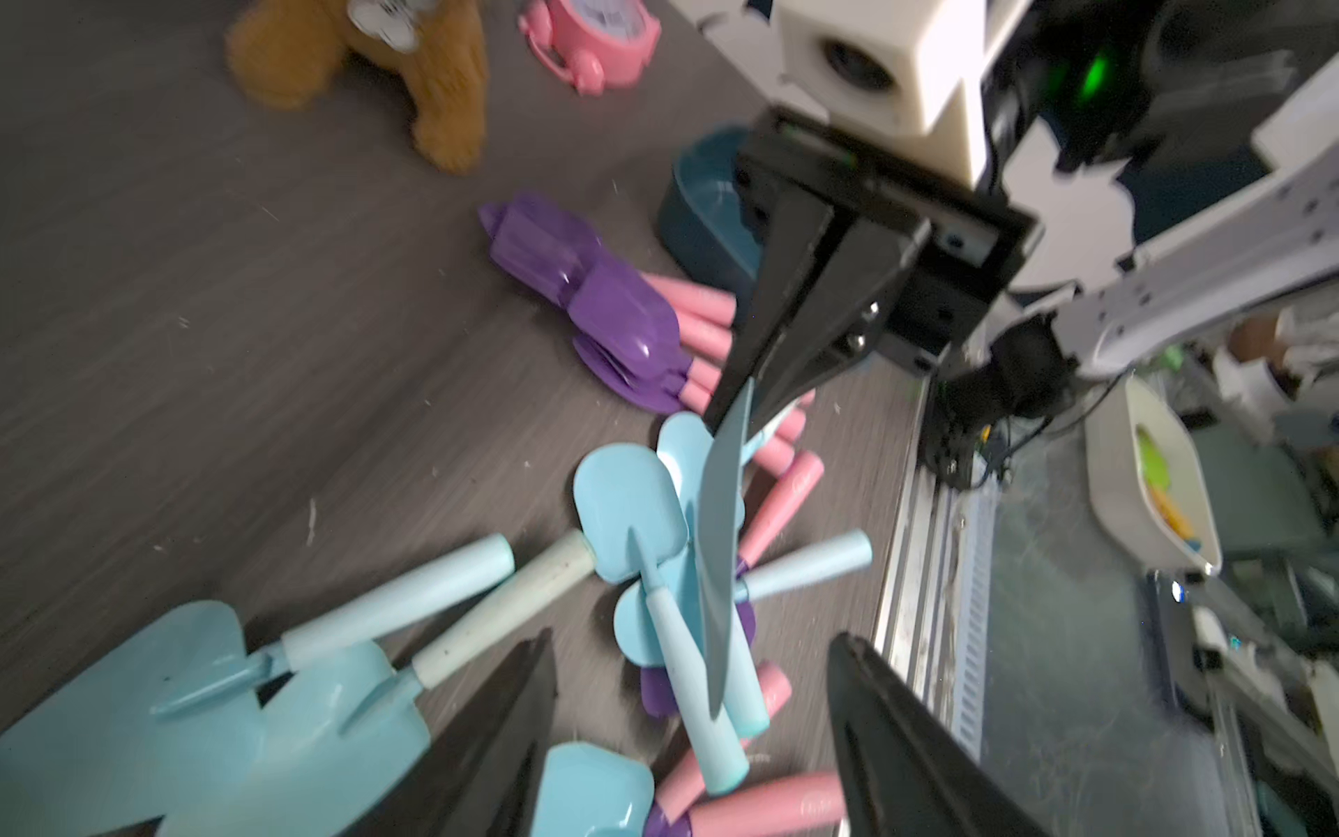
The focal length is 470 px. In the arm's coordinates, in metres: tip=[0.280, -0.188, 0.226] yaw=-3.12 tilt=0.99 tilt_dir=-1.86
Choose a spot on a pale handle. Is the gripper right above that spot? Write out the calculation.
Pale handle: at (565, 562)
Going straight down, the gripper lands at: (524, 655)
Error right in the image ≈ 0.011 m
Error up in the image ≈ 0.045 m
Image right, in the arm's axes = (cos(yaw), sin(yaw)) = (cos(-3.12), sin(-3.12)) = (-1.000, -0.022)
Image up, in the arm's axes = (-sin(yaw), cos(yaw)) = (0.022, -1.000)
Move = error right × image right + error up × image up = 0.011 × (-1.000, -0.022) + 0.045 × (0.022, -1.000) = (-0.010, -0.045) m
New position = tip + move = (0.280, -0.188) + (-0.010, -0.045) = (0.270, -0.233) m
Distance to move = √((-0.010)² + (-0.045)²) = 0.046 m
Lined up (within 0.02 m)? 0.046 ≥ 0.02, so no
